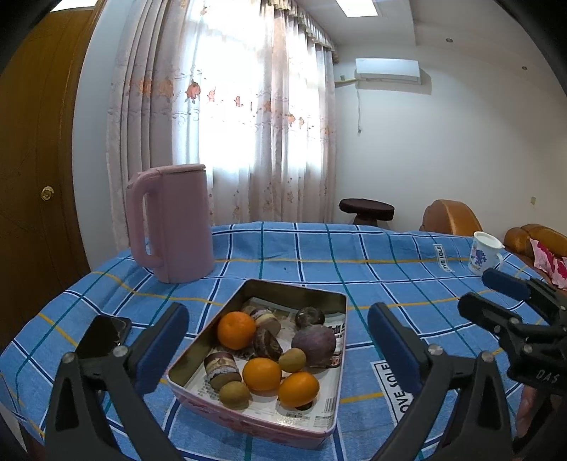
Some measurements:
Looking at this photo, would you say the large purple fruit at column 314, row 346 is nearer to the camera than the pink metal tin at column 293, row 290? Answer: yep
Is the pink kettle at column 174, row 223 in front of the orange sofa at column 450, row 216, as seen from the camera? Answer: yep
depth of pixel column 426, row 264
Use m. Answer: 0.445 meters
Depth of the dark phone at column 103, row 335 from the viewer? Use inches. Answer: 8.3 inches
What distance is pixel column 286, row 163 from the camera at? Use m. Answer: 1.676 meters
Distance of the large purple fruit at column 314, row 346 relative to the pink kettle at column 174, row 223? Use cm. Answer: 29.7 centimeters
